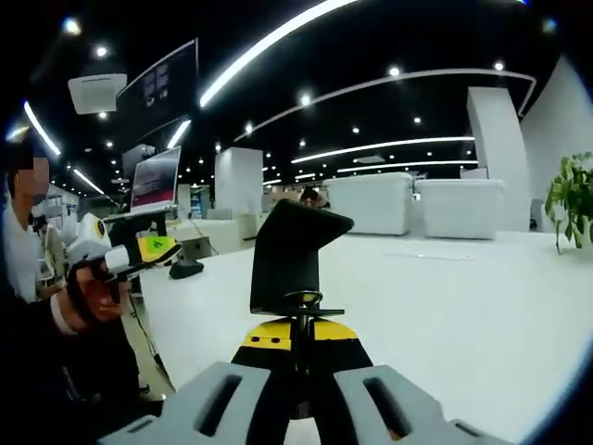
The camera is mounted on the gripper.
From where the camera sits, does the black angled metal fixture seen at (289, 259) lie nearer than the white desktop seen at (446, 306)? yes
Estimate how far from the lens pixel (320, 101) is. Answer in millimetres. 2948 millimetres
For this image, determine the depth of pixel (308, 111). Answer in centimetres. 359.3 centimetres
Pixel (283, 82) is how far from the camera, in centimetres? 254.1 centimetres
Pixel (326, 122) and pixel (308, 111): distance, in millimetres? 608 millimetres
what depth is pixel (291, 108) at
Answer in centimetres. 322.7 centimetres
